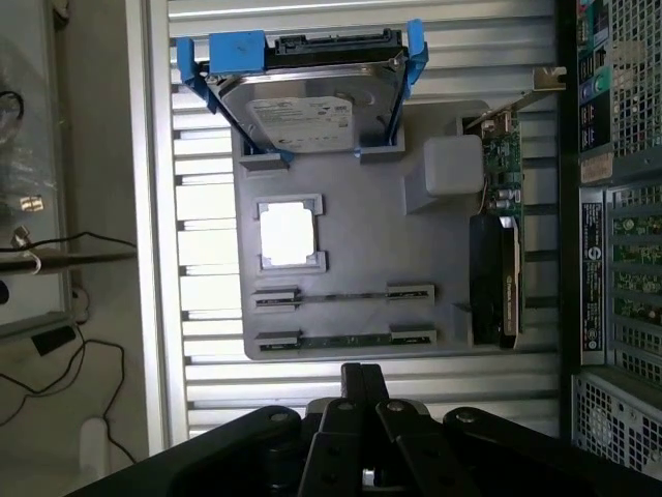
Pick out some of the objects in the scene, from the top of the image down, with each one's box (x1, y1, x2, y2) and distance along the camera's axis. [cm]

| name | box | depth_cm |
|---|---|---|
| blue drive bracket | [387, 19, 429, 146] | 18.7 |
| blue drive bracket | [176, 31, 294, 163] | 19.0 |
| clear plastic bag | [0, 36, 56, 225] | 108.2 |
| silver hard drive | [215, 56, 404, 153] | 23.8 |
| gray plastic tray | [235, 103, 495, 360] | 34.1 |
| black graphics card | [470, 214, 520, 349] | 27.4 |

